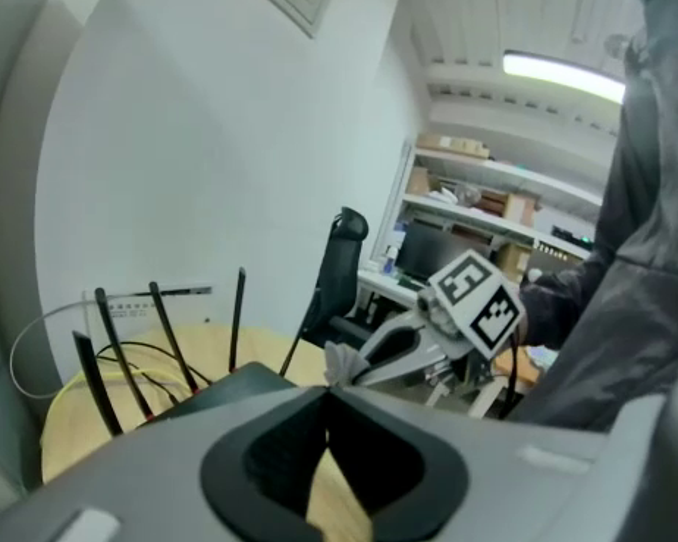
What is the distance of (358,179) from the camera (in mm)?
1414

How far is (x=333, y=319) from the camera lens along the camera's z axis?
3.134 ft

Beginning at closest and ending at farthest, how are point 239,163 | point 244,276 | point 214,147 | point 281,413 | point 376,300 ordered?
point 281,413 < point 244,276 < point 214,147 < point 239,163 < point 376,300

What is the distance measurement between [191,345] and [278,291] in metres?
0.404

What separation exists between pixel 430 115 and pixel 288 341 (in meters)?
2.922

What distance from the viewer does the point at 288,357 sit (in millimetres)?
403

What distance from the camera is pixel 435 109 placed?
2.260m

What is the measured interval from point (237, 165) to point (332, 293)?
2.832 feet

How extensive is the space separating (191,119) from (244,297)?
507 millimetres

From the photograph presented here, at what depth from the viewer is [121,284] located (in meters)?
0.343

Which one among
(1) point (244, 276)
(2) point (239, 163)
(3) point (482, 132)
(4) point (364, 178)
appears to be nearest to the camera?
(1) point (244, 276)

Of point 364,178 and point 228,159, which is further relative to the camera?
point 364,178

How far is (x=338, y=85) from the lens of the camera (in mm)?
679

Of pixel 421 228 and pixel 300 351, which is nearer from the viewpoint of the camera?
pixel 300 351

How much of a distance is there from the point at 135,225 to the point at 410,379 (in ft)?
1.797

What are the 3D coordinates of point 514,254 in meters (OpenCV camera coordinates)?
(1.466, -0.151, 1.603)

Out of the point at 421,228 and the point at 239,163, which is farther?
the point at 421,228

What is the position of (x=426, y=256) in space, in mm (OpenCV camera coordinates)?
(656, -114, 1616)

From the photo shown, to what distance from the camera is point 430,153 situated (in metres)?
1.769

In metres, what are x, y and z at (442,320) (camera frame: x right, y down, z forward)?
(0.109, 0.051, 0.219)

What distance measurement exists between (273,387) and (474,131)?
119.67 inches

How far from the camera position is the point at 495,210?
2.049 m

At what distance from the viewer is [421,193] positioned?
6.207ft
